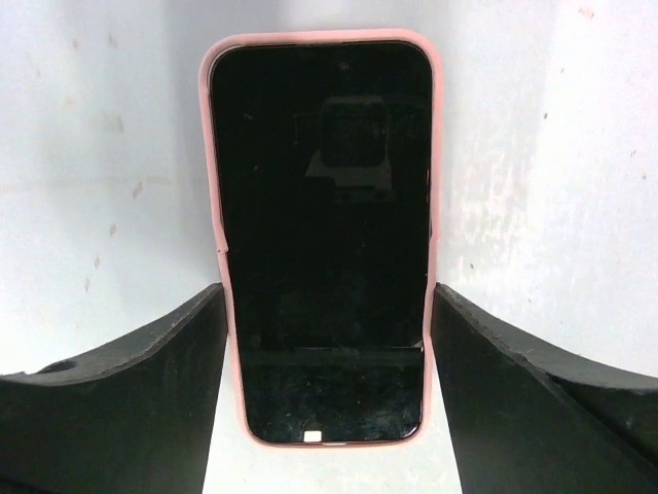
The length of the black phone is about 153 mm.
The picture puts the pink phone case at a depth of 144 mm.
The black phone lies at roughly 142 mm from the camera.
